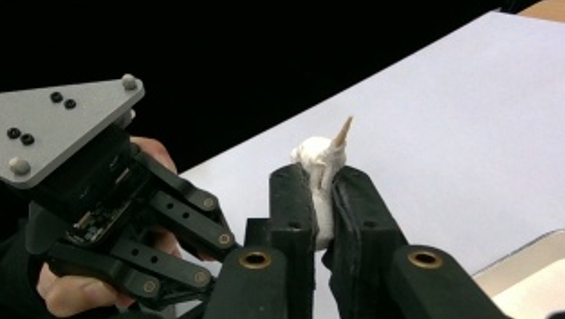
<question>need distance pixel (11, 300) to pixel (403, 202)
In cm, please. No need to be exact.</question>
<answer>Straight line: 30 centimetres.</answer>
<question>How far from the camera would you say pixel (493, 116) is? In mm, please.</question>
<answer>The camera is 367 millimetres from pixel (493, 116).</answer>
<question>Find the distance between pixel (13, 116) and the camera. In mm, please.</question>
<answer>Around 151 millimetres.</answer>
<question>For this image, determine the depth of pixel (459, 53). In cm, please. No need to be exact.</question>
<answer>49 centimetres.</answer>
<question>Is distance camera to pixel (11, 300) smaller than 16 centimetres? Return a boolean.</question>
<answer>false</answer>
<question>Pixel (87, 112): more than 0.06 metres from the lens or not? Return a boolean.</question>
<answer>true</answer>
